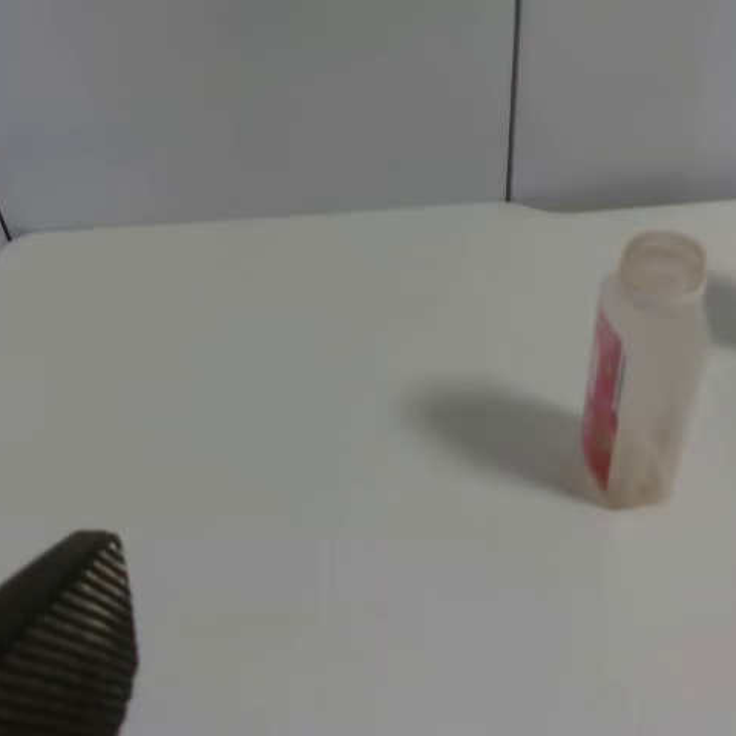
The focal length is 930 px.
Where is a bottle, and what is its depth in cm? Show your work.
Location: (652, 322)
Endpoints: (590, 363), (699, 378)
Apparent size = sqrt((699 - 590)^2 + (378 - 363)^2) = 110 px
Physical size ≈ 5.2 cm
Distance from the camera = focal length * physical size / apparent size = 930 * 5.2 / 110 = 44.0 cm
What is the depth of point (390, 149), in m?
0.69
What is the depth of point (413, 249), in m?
0.71
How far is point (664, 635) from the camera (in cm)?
44.7
